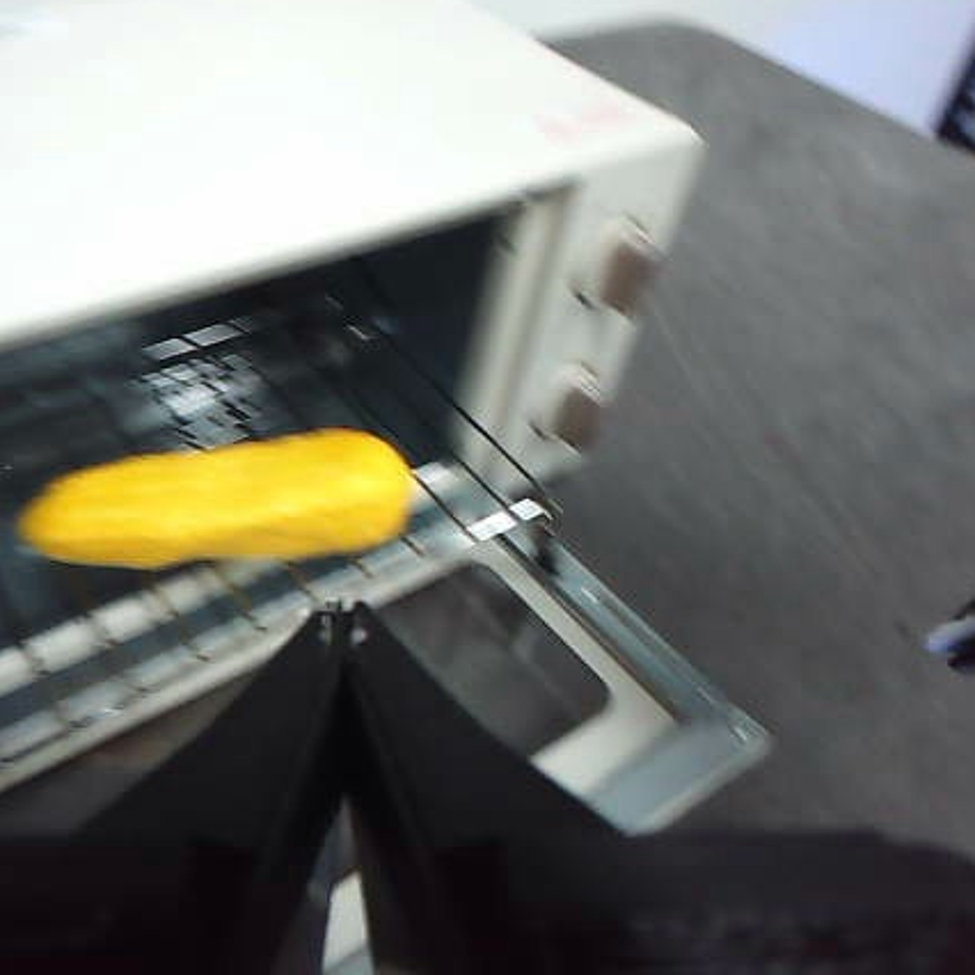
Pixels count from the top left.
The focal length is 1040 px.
Query: what's the side-to-side gap from the fingers to the corn at pixel (x=216, y=502)
In cm, please. Roughly is fine.
Result: 4 centimeters to the left
Query: 10 centimeters forward along the gripper axis — would that still leave it short of the corn at pixel (x=216, y=502)?
Result: yes
